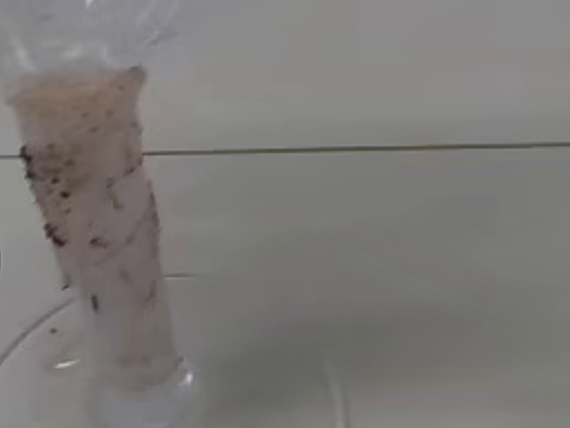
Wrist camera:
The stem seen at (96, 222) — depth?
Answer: 108 mm.
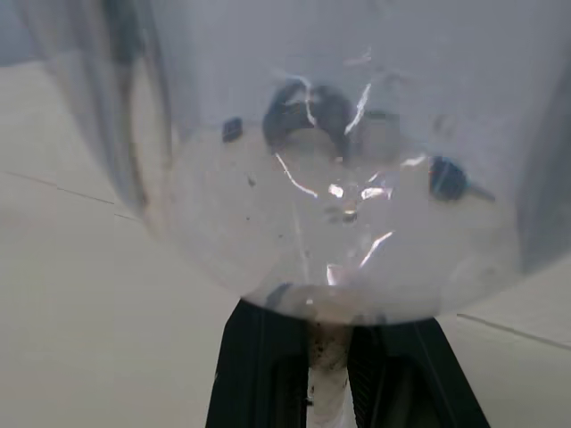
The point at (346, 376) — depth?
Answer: 79 mm.
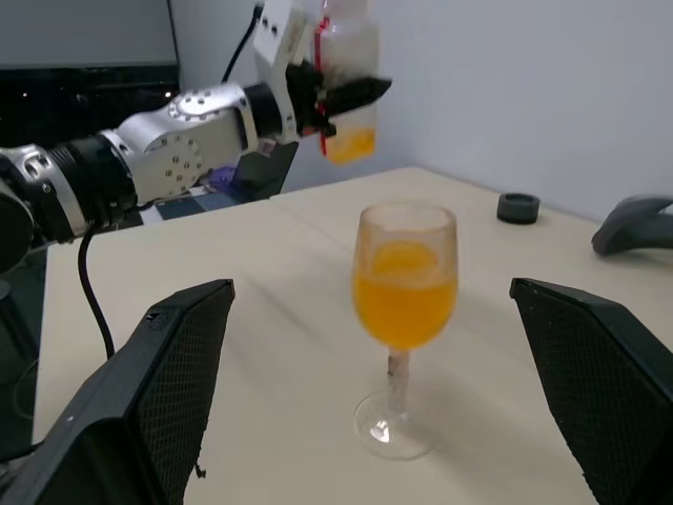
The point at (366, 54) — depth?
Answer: 364 mm.
